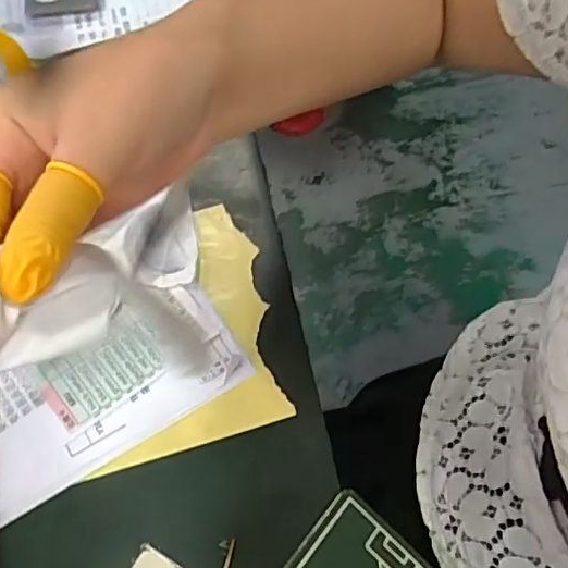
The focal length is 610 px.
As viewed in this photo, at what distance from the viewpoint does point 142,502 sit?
321 millimetres

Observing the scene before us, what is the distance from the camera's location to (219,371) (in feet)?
1.182

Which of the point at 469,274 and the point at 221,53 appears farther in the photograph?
the point at 469,274

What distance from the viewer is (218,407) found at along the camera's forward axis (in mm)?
350

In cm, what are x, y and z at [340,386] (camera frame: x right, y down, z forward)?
(10.3, 20.1, 115.3)

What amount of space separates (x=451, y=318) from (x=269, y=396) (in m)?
0.931

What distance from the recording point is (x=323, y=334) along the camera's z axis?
1.167 meters

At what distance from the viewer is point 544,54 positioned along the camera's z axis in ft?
1.042

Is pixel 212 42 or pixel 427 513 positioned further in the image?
pixel 427 513

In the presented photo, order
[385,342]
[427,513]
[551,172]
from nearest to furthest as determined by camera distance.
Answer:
[427,513] < [385,342] < [551,172]

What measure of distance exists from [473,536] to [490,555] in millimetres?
15

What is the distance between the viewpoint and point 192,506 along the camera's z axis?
323 millimetres

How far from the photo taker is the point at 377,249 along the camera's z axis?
127.6 cm

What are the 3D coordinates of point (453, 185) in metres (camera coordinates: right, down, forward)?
(0.343, -0.191, 1.359)

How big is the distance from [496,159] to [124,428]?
3.983 ft

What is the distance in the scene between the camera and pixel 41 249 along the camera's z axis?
0.199 metres

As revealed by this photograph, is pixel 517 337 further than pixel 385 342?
No

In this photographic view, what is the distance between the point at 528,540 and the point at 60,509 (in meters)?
0.283

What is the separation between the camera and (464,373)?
50.0cm

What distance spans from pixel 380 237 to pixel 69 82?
1.099 metres

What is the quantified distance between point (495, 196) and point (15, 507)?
47.80 inches

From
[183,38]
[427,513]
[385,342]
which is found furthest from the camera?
[385,342]

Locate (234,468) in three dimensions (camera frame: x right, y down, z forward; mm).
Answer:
(-29, 106, 334)
